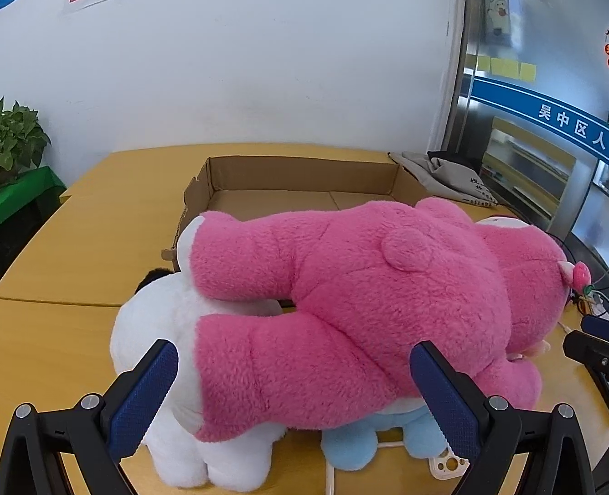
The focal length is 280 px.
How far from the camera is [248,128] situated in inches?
37.13

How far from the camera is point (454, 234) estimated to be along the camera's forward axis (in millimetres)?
172

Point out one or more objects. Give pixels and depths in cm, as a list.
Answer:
- light blue plush (362, 443): 18.5 cm
- large pink plush bear (371, 292): 14.3 cm
- white plush (174, 447): 15.4 cm
- open cardboard box (298, 174): 59.9 cm
- wooden table (70, 274): 34.0 cm

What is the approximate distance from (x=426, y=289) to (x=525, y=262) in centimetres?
12.4

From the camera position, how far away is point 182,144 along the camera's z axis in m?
0.924

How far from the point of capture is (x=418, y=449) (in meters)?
0.182

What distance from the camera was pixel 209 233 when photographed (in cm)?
19.0

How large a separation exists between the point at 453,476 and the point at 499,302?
18.9 centimetres

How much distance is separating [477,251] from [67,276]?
1.760 ft

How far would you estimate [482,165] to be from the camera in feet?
3.136

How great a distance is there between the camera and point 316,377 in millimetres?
137

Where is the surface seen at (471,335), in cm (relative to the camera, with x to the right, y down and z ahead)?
(9.2, 4.7, 12.9)

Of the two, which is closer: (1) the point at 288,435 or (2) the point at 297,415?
(2) the point at 297,415

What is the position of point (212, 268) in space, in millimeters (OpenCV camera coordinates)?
(-61, 13, 180)

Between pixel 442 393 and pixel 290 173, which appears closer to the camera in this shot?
pixel 442 393

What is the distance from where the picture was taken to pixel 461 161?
3.073 feet

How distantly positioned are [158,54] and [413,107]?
38.91 inches

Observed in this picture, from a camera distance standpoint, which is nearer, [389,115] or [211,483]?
[211,483]
